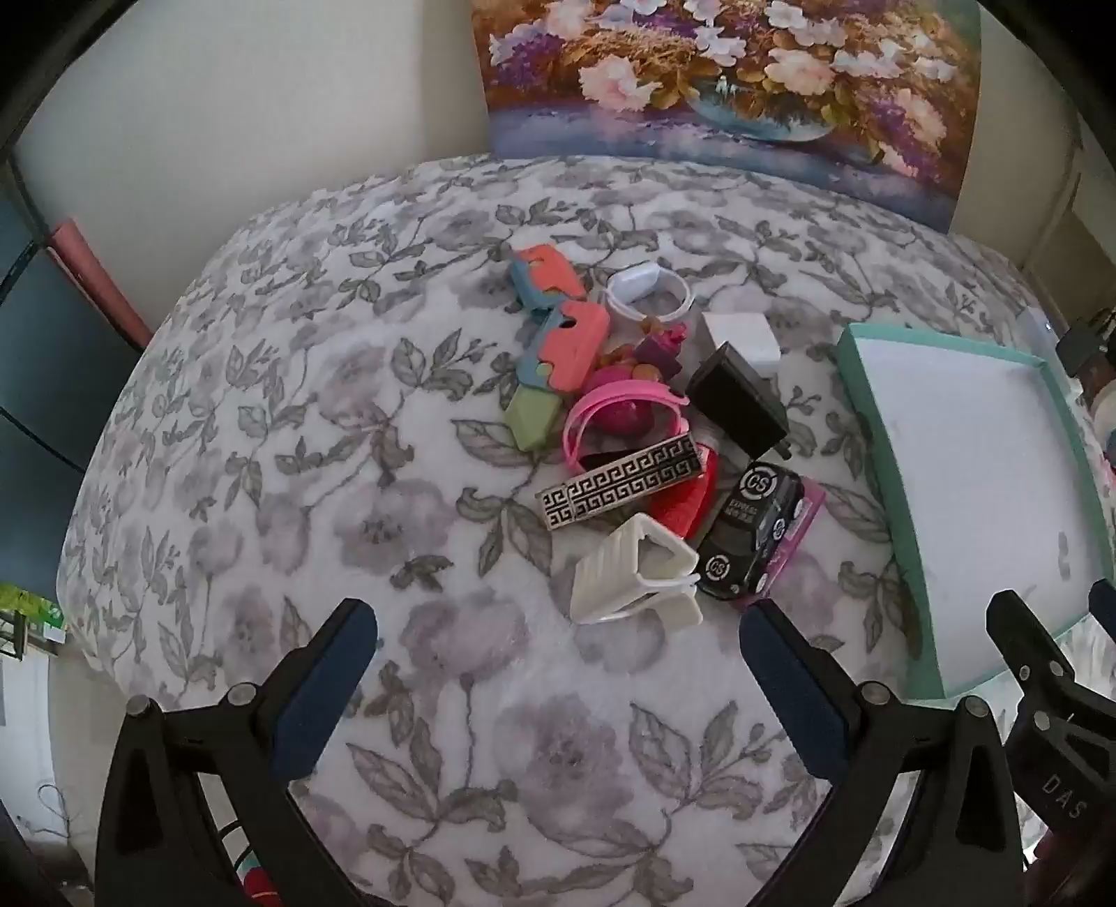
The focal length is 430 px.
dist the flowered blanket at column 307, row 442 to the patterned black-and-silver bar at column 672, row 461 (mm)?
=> ~236mm
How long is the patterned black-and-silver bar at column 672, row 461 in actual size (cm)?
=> Approximately 7.8cm.
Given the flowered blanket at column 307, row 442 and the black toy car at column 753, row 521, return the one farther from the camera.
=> The flowered blanket is further.
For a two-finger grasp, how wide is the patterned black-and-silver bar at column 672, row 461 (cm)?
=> I'd put it at 2.0cm.
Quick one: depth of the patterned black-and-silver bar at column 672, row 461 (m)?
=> Roughly 0.187m from the viewpoint.
